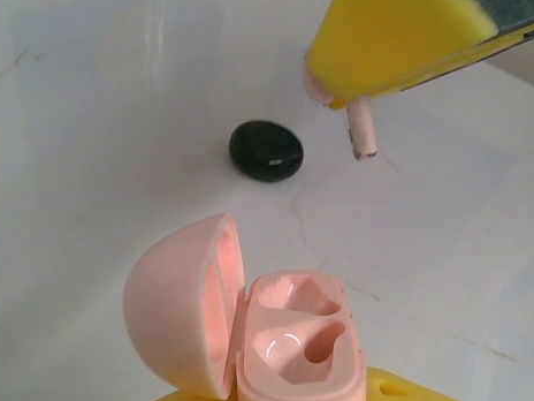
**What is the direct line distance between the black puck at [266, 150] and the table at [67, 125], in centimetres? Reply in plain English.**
Taking depth into account, the black puck at [266, 150] and the table at [67, 125] are 12.4 centimetres apart.

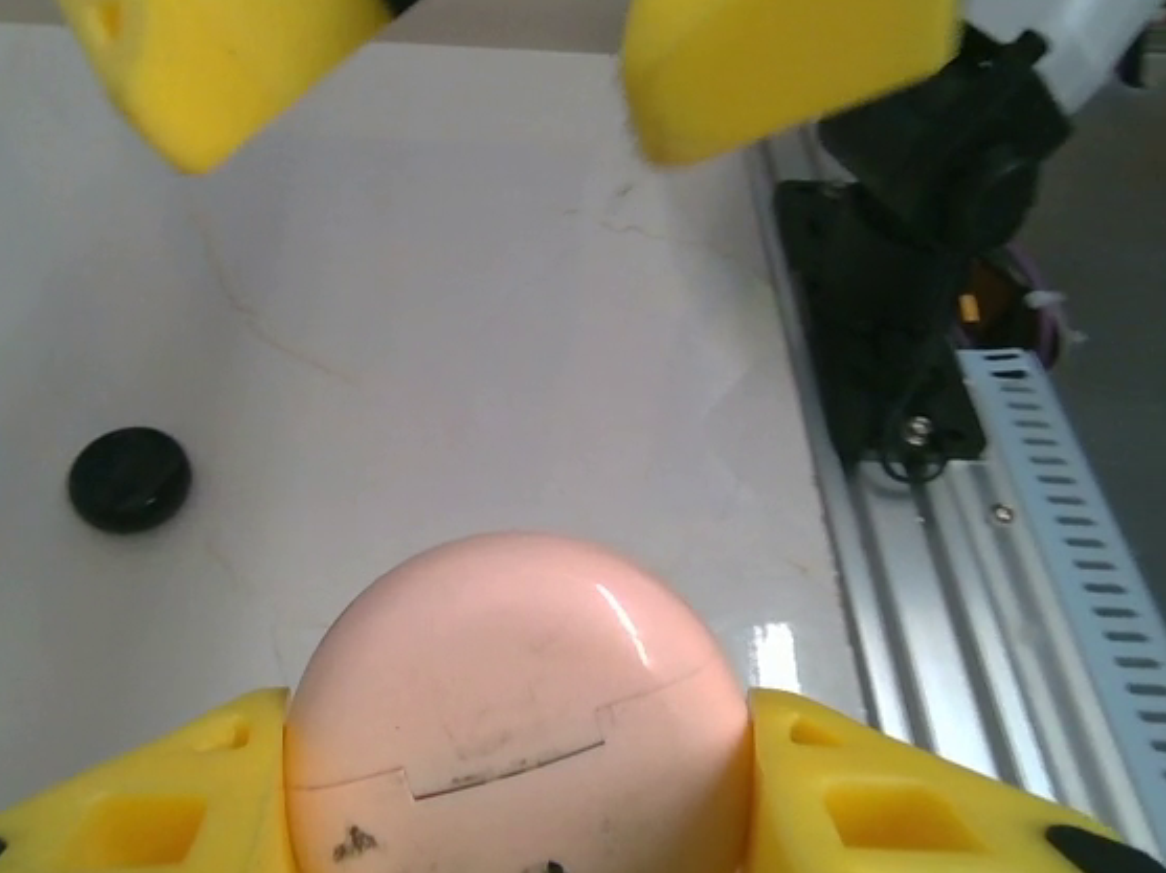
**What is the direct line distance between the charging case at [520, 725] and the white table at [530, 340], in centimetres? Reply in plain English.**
Taking depth into account, the charging case at [520, 725] and the white table at [530, 340] are 35.1 centimetres apart.

